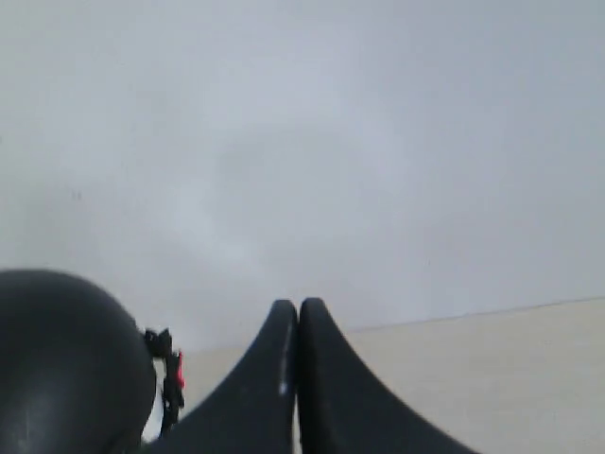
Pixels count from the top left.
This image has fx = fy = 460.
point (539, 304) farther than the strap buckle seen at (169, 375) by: 0.289 metres.
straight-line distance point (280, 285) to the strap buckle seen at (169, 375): 0.354 metres.
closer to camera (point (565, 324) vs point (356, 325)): Point (565, 324).
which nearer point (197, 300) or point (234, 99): Point (234, 99).
